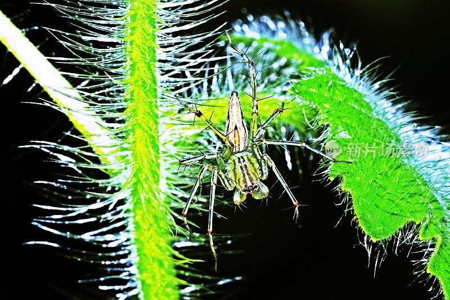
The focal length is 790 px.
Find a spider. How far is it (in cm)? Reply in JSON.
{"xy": [240, 155], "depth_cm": 6.3}
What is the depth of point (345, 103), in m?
0.064
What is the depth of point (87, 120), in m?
0.067
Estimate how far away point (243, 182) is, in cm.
6.3
